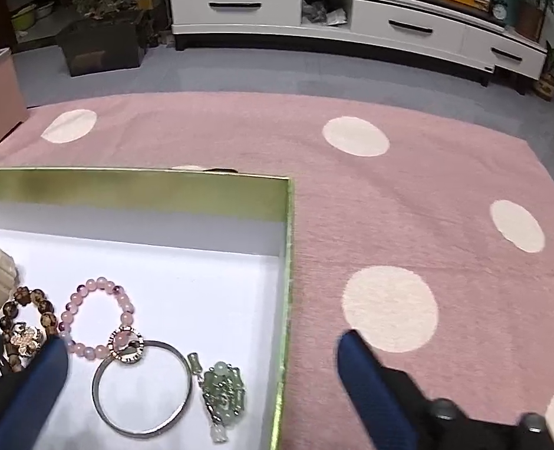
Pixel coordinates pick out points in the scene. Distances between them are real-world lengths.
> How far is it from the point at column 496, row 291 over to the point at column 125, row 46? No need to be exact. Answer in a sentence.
A string stretched from the point at column 496, row 291 to the point at column 125, row 46 would measure 1666 mm.
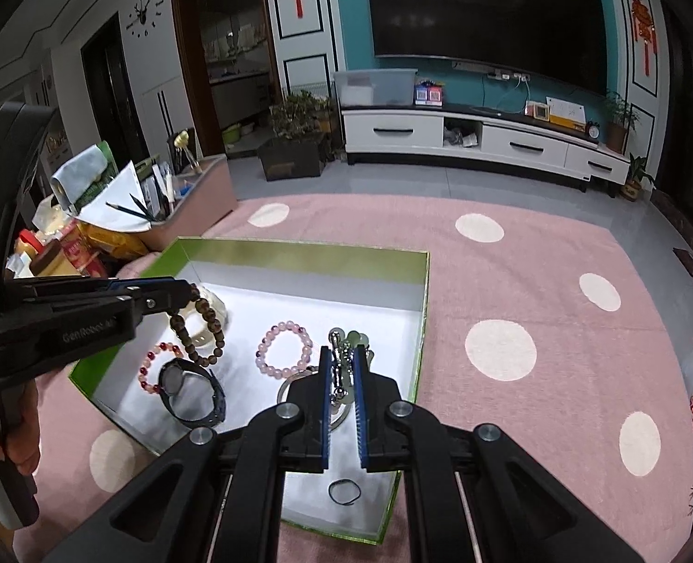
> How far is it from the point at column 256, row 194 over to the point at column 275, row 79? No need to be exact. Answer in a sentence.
A string stretched from the point at column 256, row 194 to the point at column 275, row 79 would measure 964 mm.
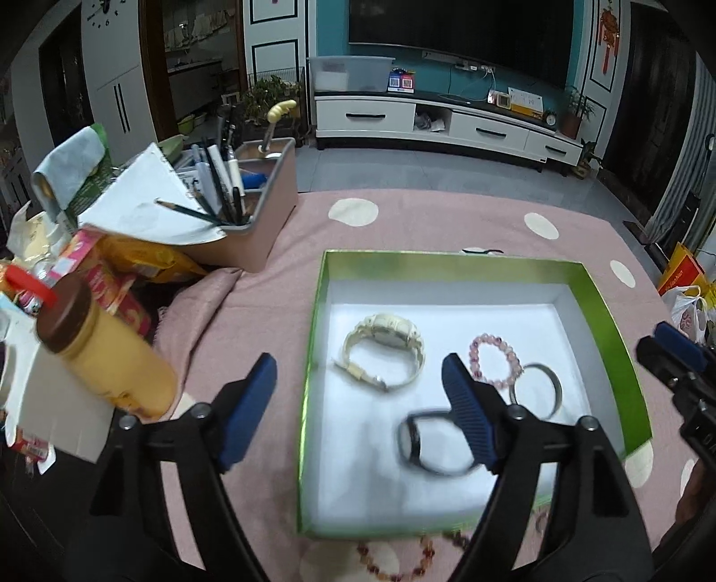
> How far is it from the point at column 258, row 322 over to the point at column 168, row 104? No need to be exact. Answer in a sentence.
A string stretched from the point at column 258, row 322 to the point at column 168, row 104 would measure 2612 mm.
